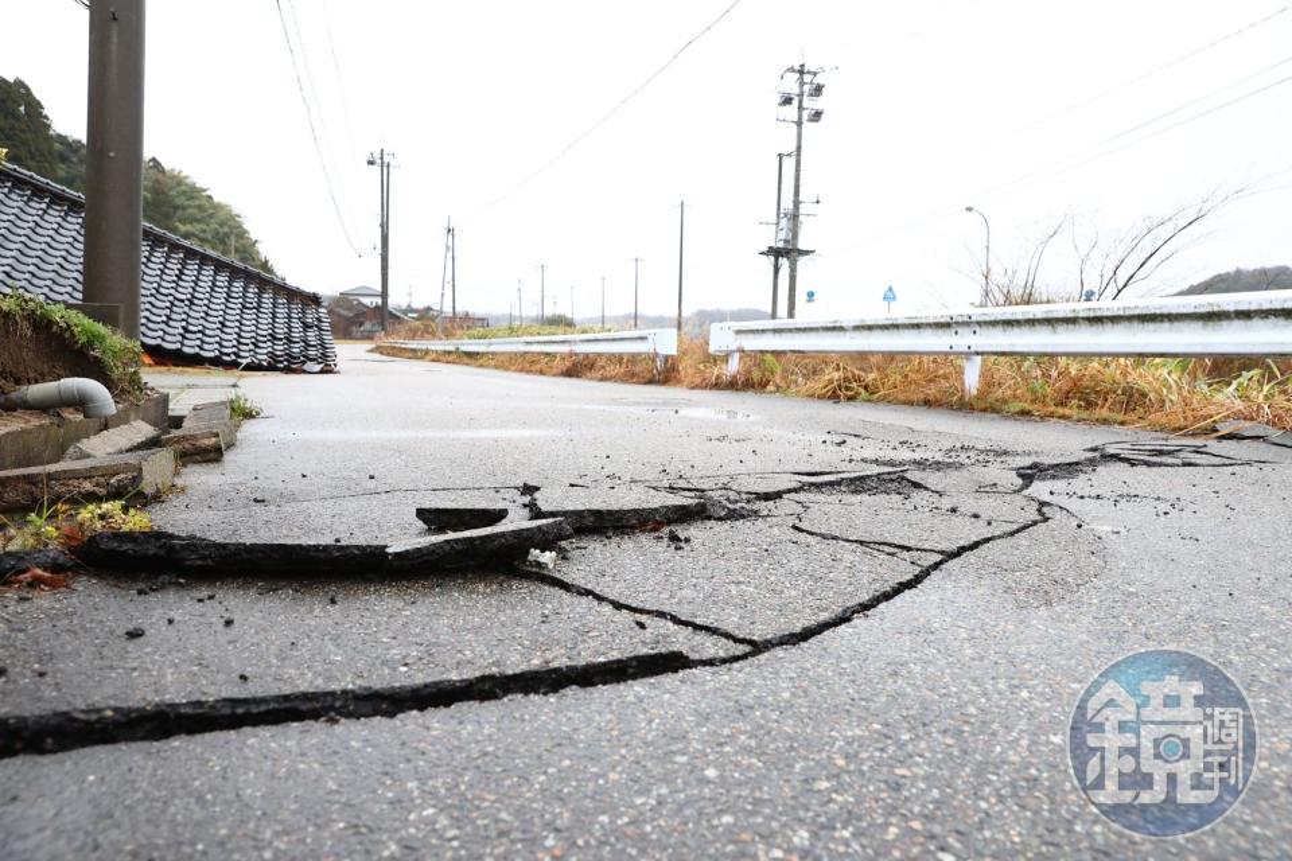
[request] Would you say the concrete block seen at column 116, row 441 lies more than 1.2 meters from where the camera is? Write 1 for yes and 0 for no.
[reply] 1
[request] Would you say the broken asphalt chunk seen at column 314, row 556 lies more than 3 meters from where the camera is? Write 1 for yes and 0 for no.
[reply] 0
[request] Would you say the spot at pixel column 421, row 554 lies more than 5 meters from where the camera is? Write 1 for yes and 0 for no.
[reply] 0
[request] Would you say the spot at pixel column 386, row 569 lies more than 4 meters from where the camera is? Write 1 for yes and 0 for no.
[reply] 0
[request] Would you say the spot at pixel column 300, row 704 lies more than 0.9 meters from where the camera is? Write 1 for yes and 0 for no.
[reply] 1
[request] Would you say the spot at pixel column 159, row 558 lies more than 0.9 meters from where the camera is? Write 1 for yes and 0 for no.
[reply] 1
